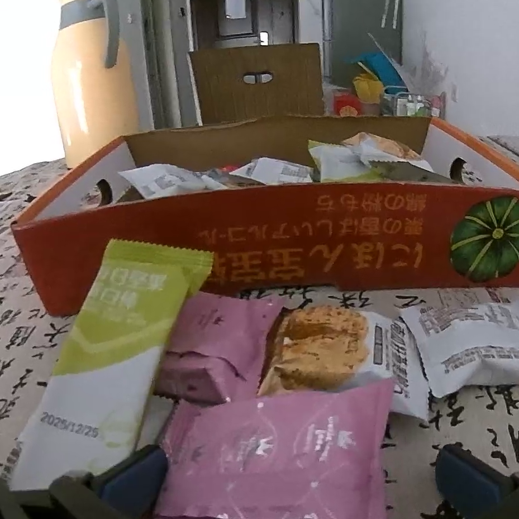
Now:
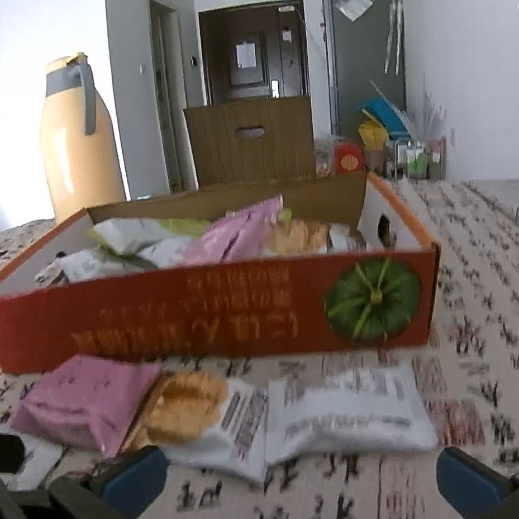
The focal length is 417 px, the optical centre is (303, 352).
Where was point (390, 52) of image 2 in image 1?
[388, 8]
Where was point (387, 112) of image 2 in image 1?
[385, 65]
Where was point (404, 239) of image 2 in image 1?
[497, 181]
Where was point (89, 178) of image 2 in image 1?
[106, 114]
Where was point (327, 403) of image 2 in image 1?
[476, 336]
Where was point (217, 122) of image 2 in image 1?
[223, 65]
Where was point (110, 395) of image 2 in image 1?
[225, 334]
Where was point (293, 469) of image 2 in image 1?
[456, 403]
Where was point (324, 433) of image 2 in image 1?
[487, 365]
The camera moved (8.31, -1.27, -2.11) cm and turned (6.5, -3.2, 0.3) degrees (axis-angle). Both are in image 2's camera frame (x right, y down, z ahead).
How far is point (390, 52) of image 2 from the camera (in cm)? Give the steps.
Match in image 1: (388, 8)
Lens distortion: too large to triangulate
Depth by eye: about 235.6 cm
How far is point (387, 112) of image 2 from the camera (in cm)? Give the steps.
Match in image 1: (385, 65)
Lens distortion: too large to triangulate
Depth by eye: about 227.6 cm
